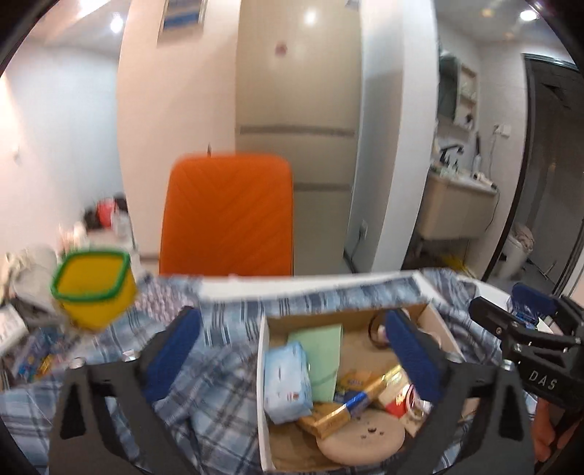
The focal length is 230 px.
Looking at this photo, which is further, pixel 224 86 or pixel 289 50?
pixel 224 86

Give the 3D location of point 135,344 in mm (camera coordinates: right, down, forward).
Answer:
(-190, 122, 205)

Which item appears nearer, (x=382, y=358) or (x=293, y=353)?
(x=293, y=353)

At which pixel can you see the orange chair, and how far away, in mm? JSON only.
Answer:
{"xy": [228, 212], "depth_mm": 532}

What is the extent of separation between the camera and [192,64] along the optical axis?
0.94 m

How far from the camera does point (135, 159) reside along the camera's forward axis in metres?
1.17

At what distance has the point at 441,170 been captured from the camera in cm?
101.8

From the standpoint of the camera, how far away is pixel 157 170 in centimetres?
124.9

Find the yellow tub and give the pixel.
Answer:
(95, 292)

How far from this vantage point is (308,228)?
1.04 m

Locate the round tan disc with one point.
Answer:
(361,435)

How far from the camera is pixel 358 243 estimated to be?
4.865ft

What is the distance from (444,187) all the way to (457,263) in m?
1.07

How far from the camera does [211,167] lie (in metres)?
0.51

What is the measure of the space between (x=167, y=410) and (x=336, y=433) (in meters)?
0.16

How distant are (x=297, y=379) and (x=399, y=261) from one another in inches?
52.65

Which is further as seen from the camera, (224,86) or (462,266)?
(462,266)

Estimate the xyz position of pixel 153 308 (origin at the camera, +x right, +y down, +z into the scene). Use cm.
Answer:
(-18.9, 8.9, 25.8)

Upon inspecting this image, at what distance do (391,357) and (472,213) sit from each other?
1.54 metres

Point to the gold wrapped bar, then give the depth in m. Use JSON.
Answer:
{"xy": [350, 406], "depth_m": 0.153}

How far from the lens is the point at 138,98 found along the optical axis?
967 millimetres
